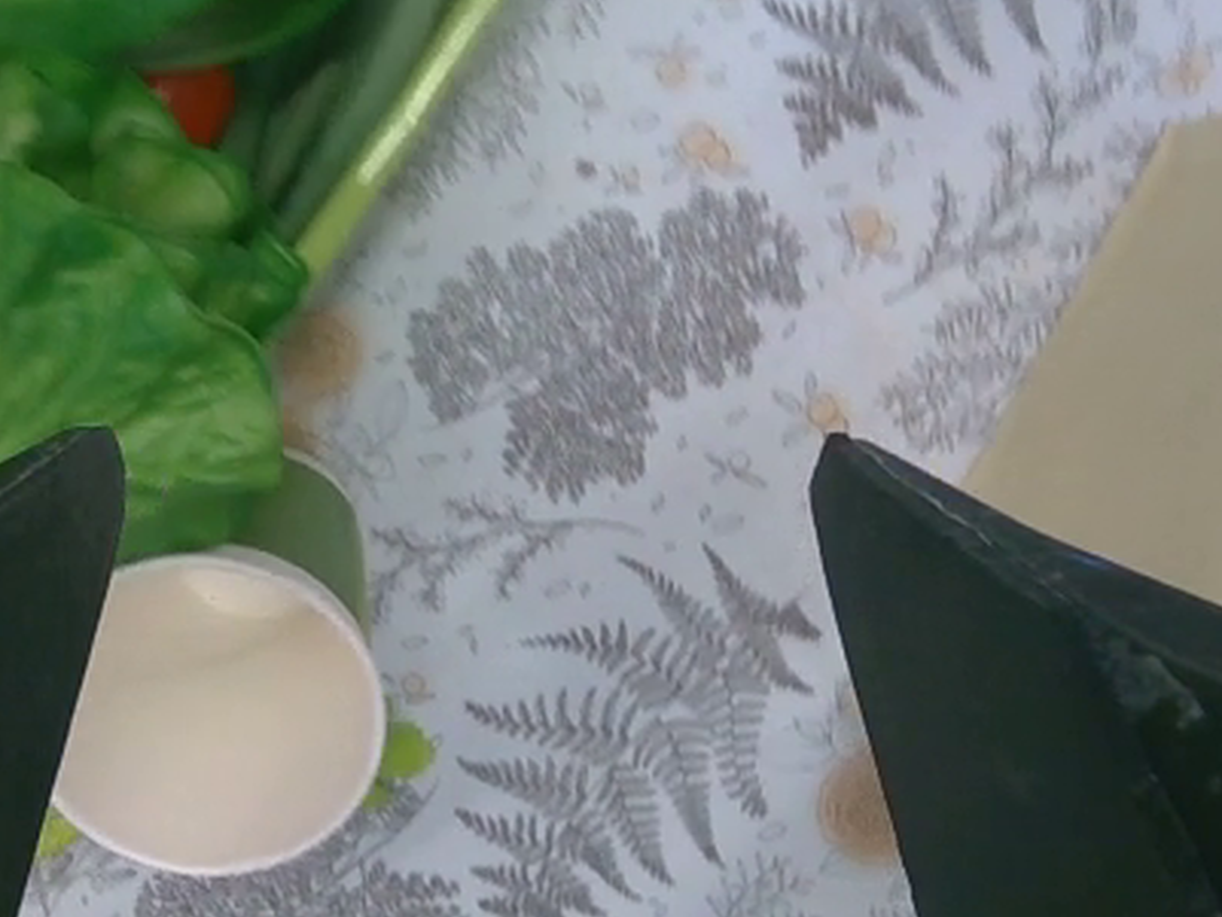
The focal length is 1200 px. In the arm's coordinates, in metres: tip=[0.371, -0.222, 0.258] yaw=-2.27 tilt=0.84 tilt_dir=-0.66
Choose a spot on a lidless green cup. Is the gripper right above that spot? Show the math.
Lidless green cup: pixel (230, 735)
Going straight down, the gripper lands at: (506, 345)
Error right in the image ≈ -0.074 m
Error up in the image ≈ -0.106 m
Image right, in the arm's axes = (cos(yaw), sin(yaw)) = (cos(-2.27), sin(-2.27)) = (-0.644, -0.765)
Image up, in the arm's axes = (-sin(yaw), cos(yaw)) = (0.765, -0.644)
Move = error right * image right + error up * image up = -0.074 * (-0.644, -0.765) + (-0.106) * (0.765, -0.644) = (-0.033, 0.125) m
Target = tip + move = (0.371, -0.222) + (-0.033, 0.125) = (0.338, -0.097) m
Distance to move = sqrt((-0.033)^2 + 0.125^2) = 0.129 m
Lined up (within 0.02 m)? 0.129 >= 0.02, so no
